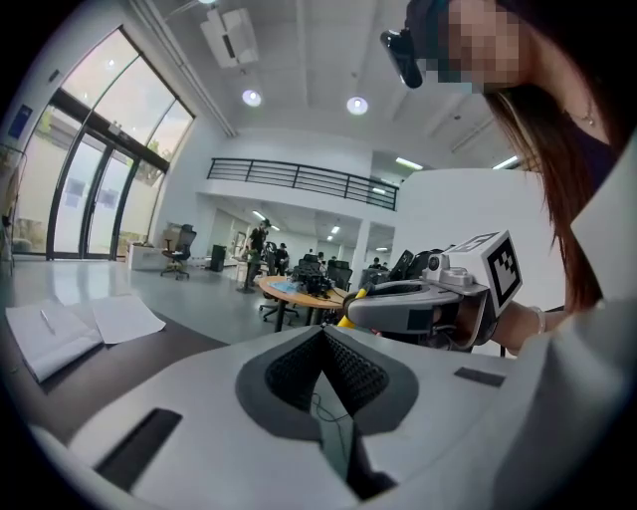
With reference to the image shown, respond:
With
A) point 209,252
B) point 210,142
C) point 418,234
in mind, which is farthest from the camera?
point 209,252

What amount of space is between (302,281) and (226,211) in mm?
5916

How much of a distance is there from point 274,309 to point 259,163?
4194mm

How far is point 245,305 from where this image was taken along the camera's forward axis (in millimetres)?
2408

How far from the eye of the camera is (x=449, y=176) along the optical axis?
7.098 feet

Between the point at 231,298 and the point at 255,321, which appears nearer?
the point at 255,321

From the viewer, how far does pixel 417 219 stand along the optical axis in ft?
9.962

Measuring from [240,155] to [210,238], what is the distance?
3.130 m

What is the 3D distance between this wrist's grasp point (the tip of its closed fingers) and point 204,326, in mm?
2098

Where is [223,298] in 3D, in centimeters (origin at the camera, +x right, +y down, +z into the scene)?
(-177.4, 82.2, 243.6)

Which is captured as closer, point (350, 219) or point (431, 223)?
point (431, 223)

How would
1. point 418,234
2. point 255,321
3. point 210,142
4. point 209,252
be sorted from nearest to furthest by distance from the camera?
point 255,321
point 418,234
point 210,142
point 209,252

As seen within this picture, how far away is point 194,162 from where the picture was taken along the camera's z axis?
10.535ft

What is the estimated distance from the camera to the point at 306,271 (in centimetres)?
140.4

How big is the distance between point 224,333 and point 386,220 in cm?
422.9

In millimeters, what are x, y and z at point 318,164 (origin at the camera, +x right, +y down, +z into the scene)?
(-23, -2625, 4049)

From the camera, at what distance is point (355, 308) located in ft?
0.489

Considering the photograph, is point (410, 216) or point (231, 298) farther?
point (410, 216)

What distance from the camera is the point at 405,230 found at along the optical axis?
3.405 metres

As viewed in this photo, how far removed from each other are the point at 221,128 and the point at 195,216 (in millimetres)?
3115

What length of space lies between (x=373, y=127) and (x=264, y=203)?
4523mm

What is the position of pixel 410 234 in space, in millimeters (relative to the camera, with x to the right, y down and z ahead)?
(2134, -454, 3210)

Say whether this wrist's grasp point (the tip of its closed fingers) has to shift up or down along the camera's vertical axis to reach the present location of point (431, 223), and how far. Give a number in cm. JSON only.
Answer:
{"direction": "up", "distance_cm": 67.0}

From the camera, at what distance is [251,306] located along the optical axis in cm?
242.3

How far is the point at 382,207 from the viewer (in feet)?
12.743

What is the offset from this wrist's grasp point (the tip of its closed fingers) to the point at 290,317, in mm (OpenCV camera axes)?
(-501, 1005, 2257)

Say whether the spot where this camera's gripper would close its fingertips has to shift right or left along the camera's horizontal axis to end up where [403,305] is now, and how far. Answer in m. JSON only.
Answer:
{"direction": "right", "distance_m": 0.072}
